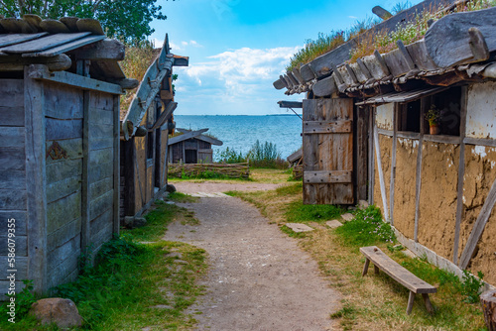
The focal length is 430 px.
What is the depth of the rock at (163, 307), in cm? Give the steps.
Endpoints: (151, 306), (173, 308)
True size ~ 25.2 cm
Size in pixels = sqrt((173 - 151)**2 + (308 - 306)**2) = 22 px
Depth = focal length * true size / size in pixels = 430 * 25.2 / 22 = 492.5 cm
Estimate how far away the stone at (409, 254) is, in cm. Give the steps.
Endpoints: (401, 250), (416, 257)
True size ~ 23.6 cm
Size in pixels = sqrt((416 - 401)**2 + (257 - 250)**2) = 17 px
Depth = focal length * true size / size in pixels = 430 * 23.6 / 17 = 596.9 cm
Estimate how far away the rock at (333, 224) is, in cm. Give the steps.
Endpoints: (327, 225), (341, 222)
True size ~ 29.7 cm
Size in pixels = sqrt((341 - 327)**2 + (225 - 222)**2) = 14 px
Depth = focal length * true size / size in pixels = 430 * 29.7 / 14 = 912.2 cm
